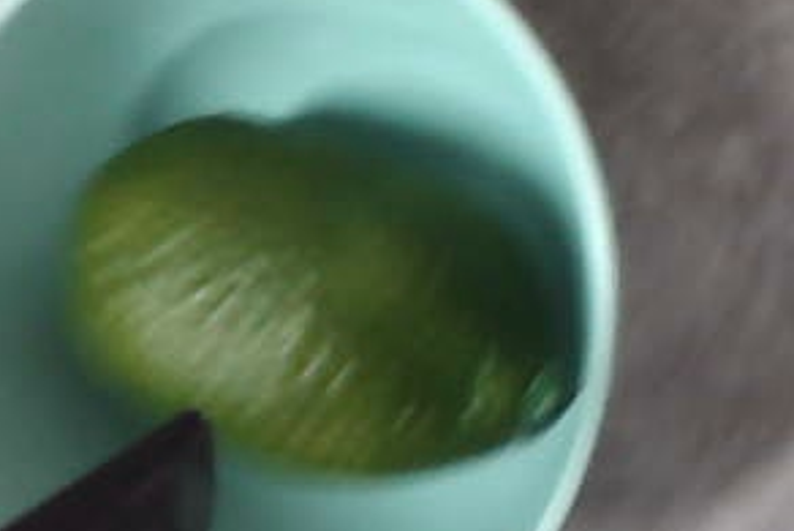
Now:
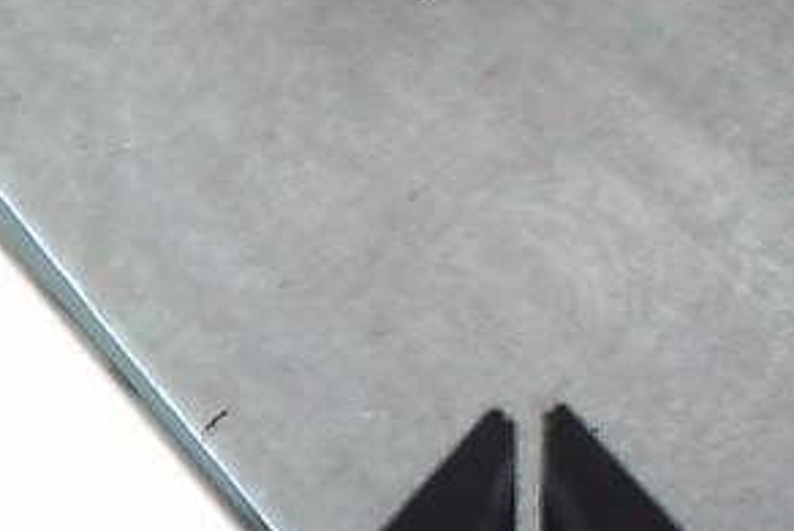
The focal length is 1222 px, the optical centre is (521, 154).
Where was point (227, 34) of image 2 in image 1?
out of view
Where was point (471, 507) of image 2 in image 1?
on the gripper
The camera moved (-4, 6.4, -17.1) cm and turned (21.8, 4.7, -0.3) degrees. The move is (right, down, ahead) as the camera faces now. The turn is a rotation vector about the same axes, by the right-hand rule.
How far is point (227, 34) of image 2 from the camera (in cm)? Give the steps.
Same point in image 1: out of view, so can't triangulate
Depth ≈ 44.1 cm
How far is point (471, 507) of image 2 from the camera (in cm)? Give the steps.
Same point in image 1: it moves with the camera, so can't triangulate
Depth ≈ 9.8 cm
